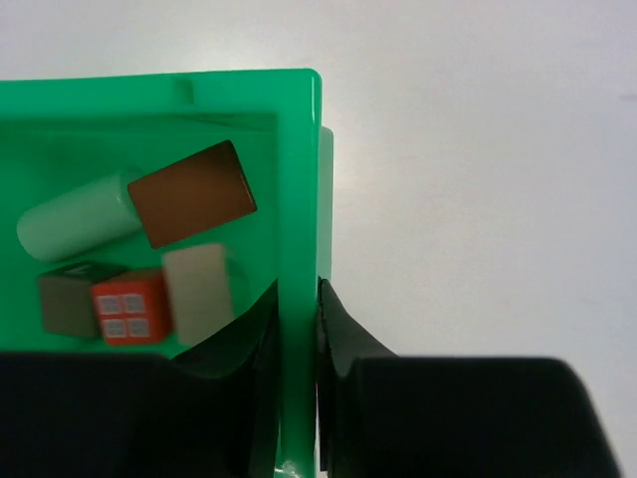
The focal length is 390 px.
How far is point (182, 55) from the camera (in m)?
0.22
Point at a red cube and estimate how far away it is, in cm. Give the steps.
Location: (131, 301)
Opposite edges: (97, 316), (167, 302)
Apparent span = √((167 − 97)² + (316 − 302)²) = 71 px
Physical span ≈ 3.1 cm
Distance = focal length × physical span ÷ apparent span = 390 × 3.1 ÷ 71 = 17.0 cm
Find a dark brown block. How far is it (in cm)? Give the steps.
Location: (197, 193)
Opposite edges: (178, 162), (205, 229)
Apparent span = √((205 − 178)² + (229 − 162)²) = 72 px
Physical span ≈ 3.0 cm
Distance = focal length × physical span ÷ apparent span = 390 × 3.0 ÷ 72 = 16.2 cm
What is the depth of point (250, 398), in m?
0.07
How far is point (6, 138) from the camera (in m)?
0.18
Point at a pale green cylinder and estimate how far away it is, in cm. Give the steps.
Location: (94, 214)
Opposite edges: (73, 189), (95, 246)
Apparent span = √((95 − 73)² + (246 − 189)²) = 61 px
Physical span ≈ 2.7 cm
Distance = focal length × physical span ÷ apparent span = 390 × 2.7 ÷ 61 = 17.3 cm
